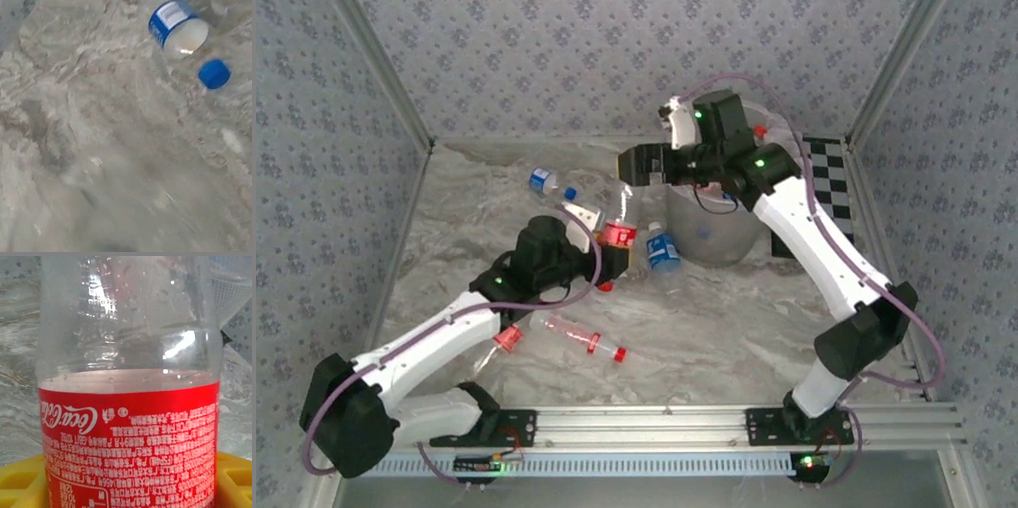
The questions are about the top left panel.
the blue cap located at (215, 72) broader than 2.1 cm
Yep.
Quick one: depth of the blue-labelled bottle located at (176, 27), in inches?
18.1 in.
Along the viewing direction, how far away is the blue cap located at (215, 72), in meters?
0.435 m.
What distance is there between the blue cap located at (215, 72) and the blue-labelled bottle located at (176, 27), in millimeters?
69 mm.
